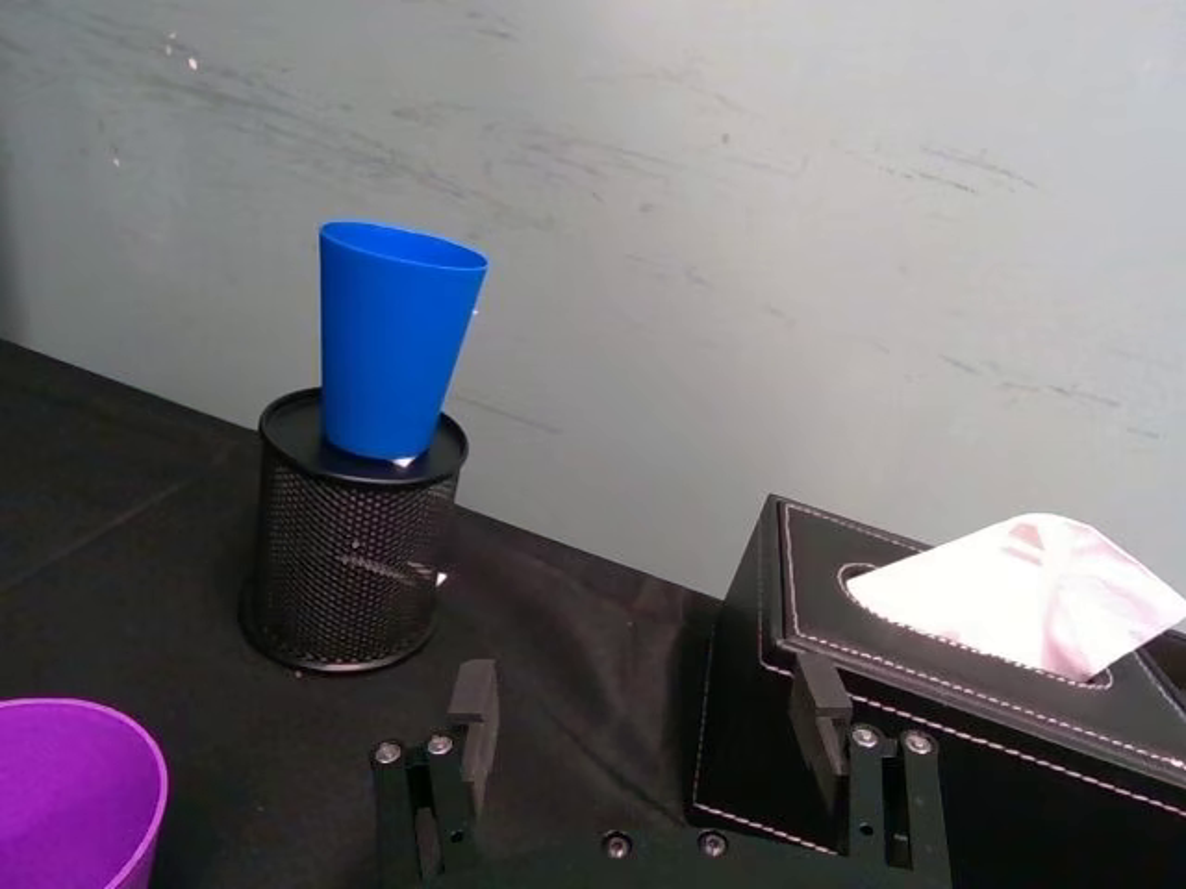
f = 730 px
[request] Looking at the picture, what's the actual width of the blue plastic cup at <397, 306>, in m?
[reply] 0.051 meters
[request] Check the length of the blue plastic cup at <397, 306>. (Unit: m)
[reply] 0.094 meters
